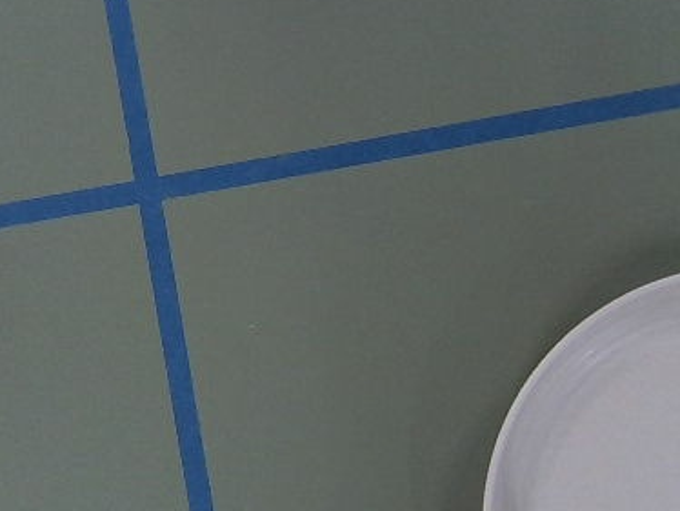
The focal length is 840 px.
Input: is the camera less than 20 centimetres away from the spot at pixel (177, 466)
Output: no
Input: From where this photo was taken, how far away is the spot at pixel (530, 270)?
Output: ~35.7 centimetres
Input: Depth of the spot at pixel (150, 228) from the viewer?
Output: ~35.9 centimetres
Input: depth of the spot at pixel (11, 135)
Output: ~36.0 centimetres
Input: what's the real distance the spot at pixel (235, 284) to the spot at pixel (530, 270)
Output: ~12.4 centimetres
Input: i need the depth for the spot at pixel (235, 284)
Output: ~35.9 centimetres
